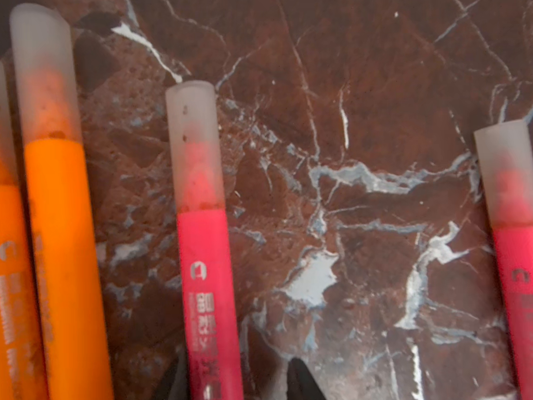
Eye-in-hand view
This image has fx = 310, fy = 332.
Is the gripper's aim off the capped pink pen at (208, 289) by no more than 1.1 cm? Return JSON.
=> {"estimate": false}
